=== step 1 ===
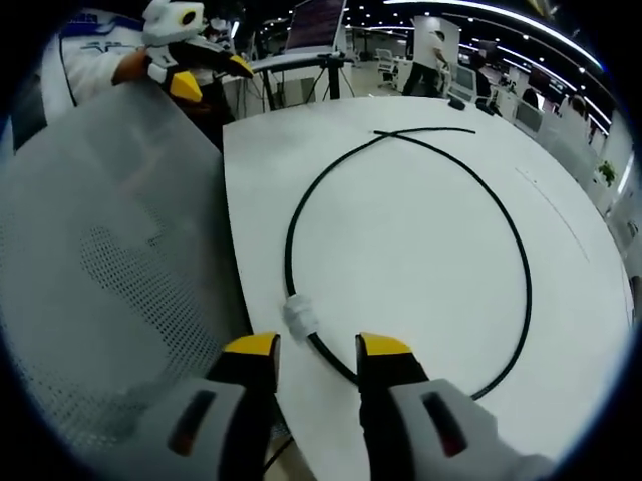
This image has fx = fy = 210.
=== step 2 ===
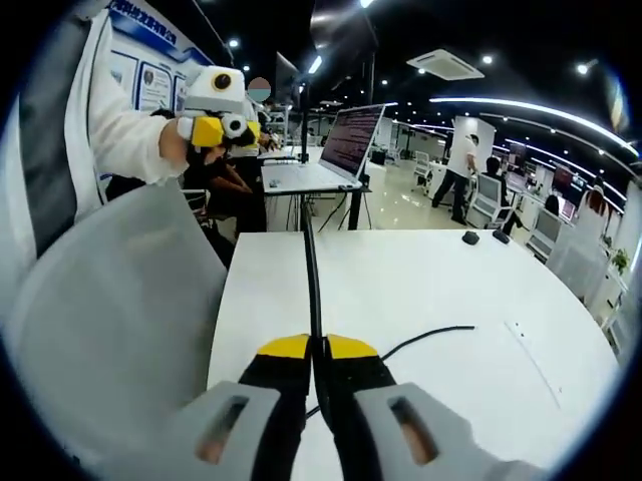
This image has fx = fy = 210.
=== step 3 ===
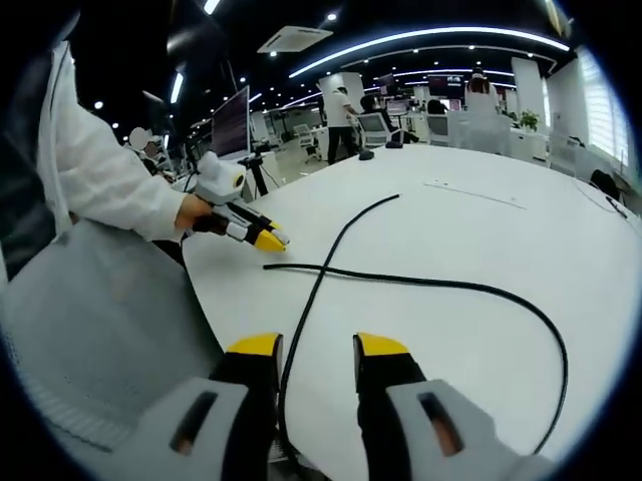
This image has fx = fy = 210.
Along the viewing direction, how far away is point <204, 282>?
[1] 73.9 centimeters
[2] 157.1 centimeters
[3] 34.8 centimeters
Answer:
[3]
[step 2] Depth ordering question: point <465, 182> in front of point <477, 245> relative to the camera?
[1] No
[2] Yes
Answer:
[1]
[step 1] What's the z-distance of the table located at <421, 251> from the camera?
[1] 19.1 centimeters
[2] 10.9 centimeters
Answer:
[1]
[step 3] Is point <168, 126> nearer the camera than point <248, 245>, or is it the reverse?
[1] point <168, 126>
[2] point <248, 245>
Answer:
[2]
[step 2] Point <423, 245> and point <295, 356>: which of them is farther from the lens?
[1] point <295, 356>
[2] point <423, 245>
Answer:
[2]
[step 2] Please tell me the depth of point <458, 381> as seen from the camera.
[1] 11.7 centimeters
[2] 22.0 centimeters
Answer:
[2]
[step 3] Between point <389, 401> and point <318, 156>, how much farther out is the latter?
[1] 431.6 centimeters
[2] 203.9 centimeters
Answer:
[1]
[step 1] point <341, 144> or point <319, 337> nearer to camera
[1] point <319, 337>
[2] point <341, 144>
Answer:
[1]
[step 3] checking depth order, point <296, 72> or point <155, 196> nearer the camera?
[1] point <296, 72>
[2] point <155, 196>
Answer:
[2]
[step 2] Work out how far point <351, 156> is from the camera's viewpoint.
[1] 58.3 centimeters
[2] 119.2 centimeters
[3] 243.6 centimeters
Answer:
[1]
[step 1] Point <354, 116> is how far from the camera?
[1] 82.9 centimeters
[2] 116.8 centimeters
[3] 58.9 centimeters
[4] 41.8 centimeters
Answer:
[4]
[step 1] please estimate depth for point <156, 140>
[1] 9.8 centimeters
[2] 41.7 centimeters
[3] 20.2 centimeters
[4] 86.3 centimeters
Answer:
[3]
